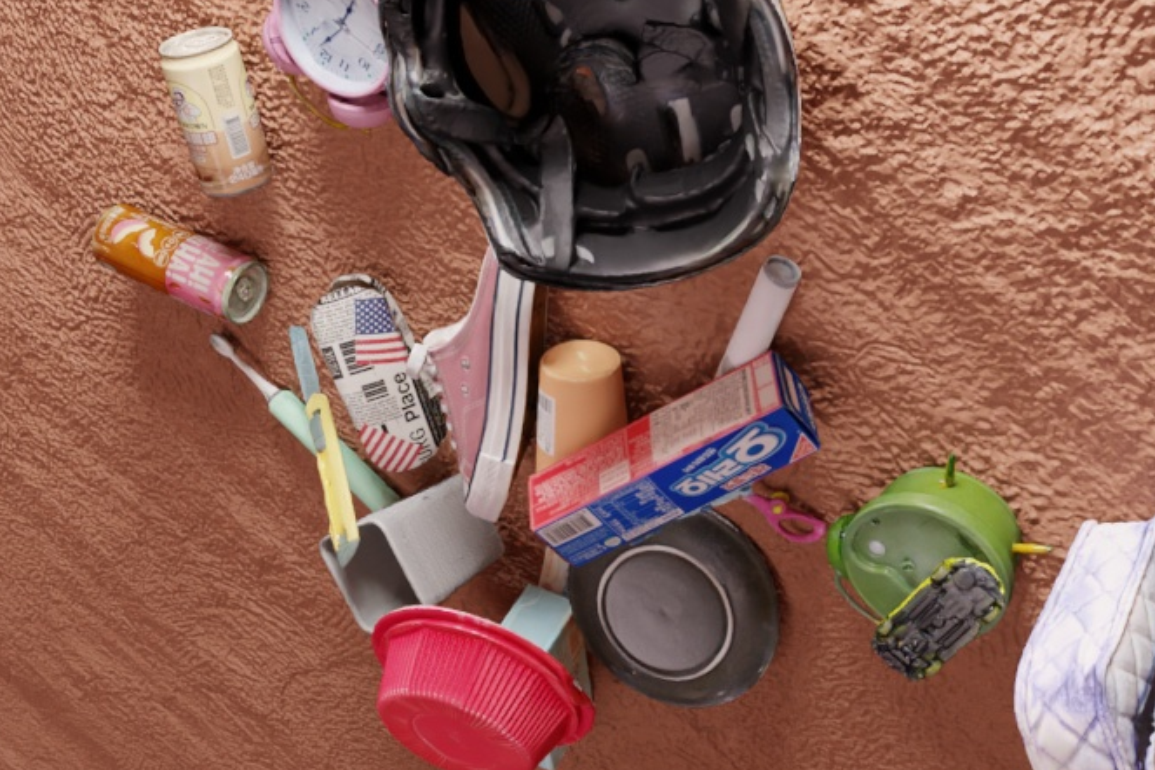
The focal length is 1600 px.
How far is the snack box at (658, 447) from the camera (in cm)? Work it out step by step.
Opposite edges: (534, 534), (807, 392)
Actual size ≈ 21.1 cm
Size in pixels = √((807 - 534)² + (534 - 392)²) = 308 px
Distance from the camera = focal length × actual size / size in pixels = 1600 × 21.1 / 308 = 109.6 cm
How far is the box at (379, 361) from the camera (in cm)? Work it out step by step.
Opposite edges: (337, 278), (421, 466)
Actual size ≈ 16.3 cm
Size in pixels = √((421 - 337)² + (466 - 278)²) = 206 px
Distance from the camera = focal length × actual size / size in pixels = 1600 × 16.3 / 206 = 126.6 cm
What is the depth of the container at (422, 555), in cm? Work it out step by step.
Opposite edges: (346, 603), (492, 523)
Actual size ≈ 13.8 cm
Size in pixels = √((492 - 346)² + (603 - 523)²) = 166 px
Distance from the camera = focal length × actual size / size in pixels = 1600 × 13.8 / 166 = 133.0 cm
